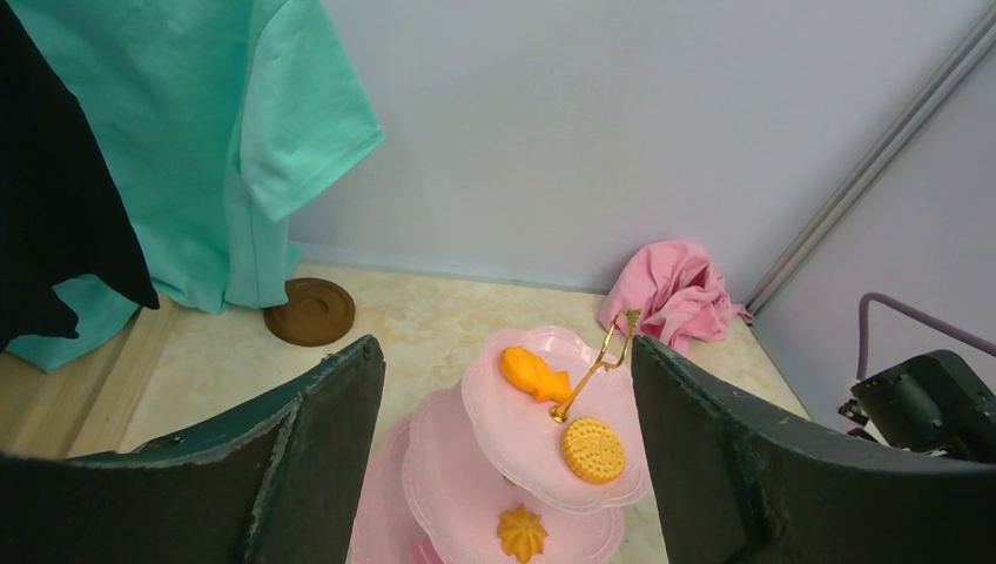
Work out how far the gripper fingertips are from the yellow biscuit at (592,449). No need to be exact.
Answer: 236 millimeters
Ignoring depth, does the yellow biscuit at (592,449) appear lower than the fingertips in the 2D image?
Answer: yes
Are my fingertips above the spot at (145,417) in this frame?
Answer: yes
